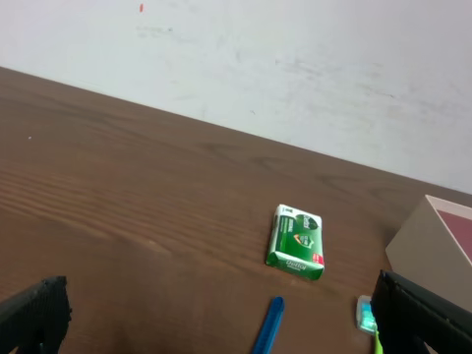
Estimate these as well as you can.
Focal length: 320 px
> What's the minimum gripper opening that fits around the green packet? Report lengths in centimetres. Just the number.
5
